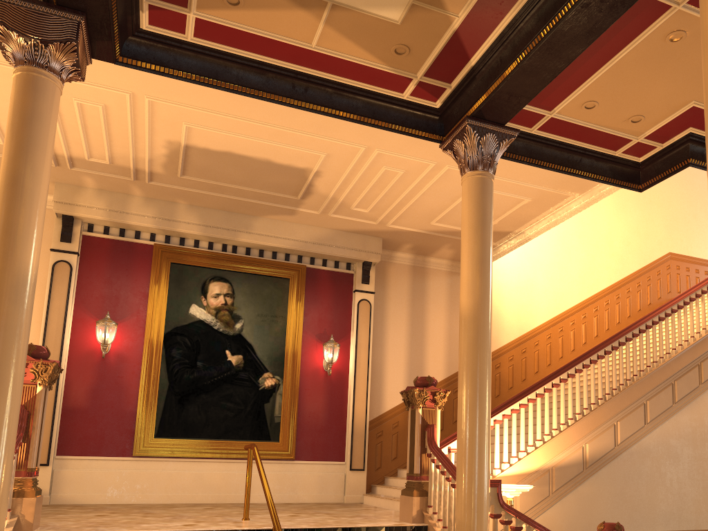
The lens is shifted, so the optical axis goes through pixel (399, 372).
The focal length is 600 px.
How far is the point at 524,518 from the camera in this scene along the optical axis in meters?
6.33

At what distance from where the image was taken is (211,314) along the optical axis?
1006 centimetres

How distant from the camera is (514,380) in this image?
40.9 ft

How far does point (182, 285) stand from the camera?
9.94m

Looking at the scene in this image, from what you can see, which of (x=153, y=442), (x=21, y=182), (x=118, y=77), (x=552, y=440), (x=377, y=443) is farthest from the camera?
(x=377, y=443)

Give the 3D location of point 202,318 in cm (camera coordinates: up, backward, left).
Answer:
(90, -1000, 331)

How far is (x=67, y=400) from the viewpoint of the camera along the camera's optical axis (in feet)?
29.9

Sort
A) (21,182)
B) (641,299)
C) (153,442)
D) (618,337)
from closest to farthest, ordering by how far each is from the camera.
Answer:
(21,182), (618,337), (153,442), (641,299)

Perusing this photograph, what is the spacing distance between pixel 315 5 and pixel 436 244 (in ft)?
20.4

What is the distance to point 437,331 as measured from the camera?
12.0 meters

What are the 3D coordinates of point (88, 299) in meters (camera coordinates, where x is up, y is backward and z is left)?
(1.15, -9.39, 4.90)

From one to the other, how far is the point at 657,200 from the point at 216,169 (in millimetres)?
10910

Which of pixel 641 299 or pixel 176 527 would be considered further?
pixel 641 299

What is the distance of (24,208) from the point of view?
4813 mm

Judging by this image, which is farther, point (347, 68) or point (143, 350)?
point (143, 350)

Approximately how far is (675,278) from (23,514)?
14.0 m

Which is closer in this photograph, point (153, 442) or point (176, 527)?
point (176, 527)

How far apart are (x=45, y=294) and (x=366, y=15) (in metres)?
6.85

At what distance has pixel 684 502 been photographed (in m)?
8.91

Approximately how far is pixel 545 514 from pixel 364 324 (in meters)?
4.86

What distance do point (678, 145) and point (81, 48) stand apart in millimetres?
6543

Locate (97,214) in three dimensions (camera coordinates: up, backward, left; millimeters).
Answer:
(2428, -9244, 4712)

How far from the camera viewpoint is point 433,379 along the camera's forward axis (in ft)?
24.4
